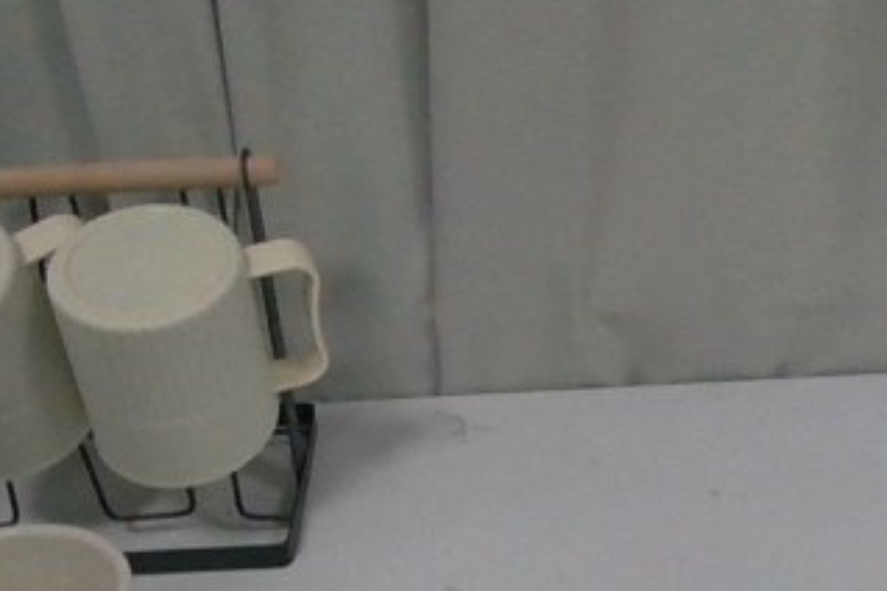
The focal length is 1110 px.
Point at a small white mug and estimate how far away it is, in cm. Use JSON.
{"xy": [149, 285], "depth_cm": 43.1}
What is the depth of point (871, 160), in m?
0.576
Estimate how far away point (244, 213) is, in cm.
50.8
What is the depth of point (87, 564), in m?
0.404
